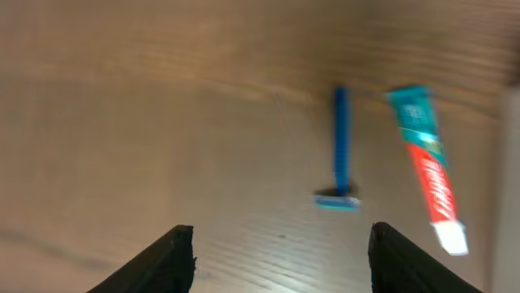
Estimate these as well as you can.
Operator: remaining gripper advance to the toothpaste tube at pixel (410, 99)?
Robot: 20.7 cm along the approach axis.
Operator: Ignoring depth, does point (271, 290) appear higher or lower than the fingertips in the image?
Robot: Point (271, 290) is lower in the image.
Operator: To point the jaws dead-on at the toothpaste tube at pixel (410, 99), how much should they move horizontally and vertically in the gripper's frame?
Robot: The gripper should go 12.7 cm right and 3.2 cm down.
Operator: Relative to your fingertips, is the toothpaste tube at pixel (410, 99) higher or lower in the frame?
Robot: The toothpaste tube at pixel (410, 99) is higher in the frame.
